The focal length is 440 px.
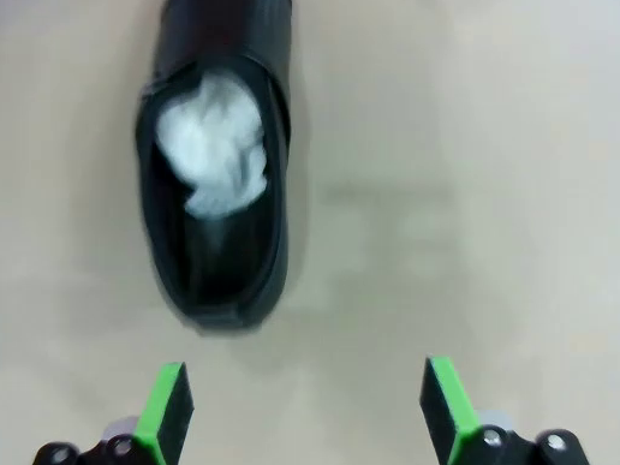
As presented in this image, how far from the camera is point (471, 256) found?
0.279 meters

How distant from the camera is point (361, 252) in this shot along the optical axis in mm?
276

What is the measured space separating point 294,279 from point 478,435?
0.189 meters

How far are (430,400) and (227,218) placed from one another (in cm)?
14.2

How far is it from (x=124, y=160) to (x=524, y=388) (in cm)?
32.5

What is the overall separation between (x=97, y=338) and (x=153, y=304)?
4.9 centimetres

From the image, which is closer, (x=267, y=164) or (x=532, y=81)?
(x=267, y=164)

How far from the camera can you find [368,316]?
276 mm

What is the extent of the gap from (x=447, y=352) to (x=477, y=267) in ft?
0.200

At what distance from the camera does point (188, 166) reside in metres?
0.217

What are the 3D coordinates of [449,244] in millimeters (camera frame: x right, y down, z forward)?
(92, 8, 278)

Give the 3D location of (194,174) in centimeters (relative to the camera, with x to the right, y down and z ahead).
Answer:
(-6.0, -3.0, 22.0)

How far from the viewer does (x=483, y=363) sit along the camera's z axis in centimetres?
27.8

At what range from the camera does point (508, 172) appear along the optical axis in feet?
0.921

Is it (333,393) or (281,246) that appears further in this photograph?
(333,393)

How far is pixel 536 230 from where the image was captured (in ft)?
0.922

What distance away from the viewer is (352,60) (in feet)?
0.910

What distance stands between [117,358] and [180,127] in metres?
0.166

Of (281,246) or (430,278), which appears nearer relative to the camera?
(281,246)

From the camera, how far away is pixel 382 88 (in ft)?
0.912

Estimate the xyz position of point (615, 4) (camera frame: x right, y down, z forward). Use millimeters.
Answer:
(279, -210, 287)
